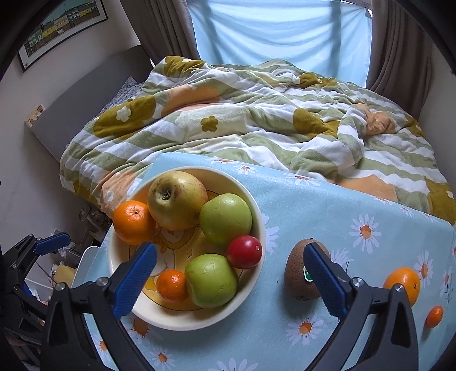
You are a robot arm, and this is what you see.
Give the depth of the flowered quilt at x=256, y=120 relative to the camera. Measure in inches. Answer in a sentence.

From the lens, the flowered quilt at x=256, y=120 is about 22.3 in away.

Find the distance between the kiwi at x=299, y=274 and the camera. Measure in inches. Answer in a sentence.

The kiwi at x=299, y=274 sits 5.5 in from the camera.

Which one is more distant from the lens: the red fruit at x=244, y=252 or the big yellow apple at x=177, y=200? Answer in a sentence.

Depth comparison of the red fruit at x=244, y=252 and the big yellow apple at x=177, y=200: the farther is the big yellow apple.

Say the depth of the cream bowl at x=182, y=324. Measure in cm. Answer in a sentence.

The distance between the lens and the cream bowl at x=182, y=324 is 13.1 cm.

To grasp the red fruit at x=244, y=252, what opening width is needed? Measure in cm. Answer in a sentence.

Width-wise, the red fruit at x=244, y=252 comes in at 3.2 cm.

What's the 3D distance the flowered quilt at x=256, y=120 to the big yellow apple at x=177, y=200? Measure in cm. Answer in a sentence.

From the flowered quilt at x=256, y=120 to the big yellow apple at x=177, y=200 it is 49.8 cm.

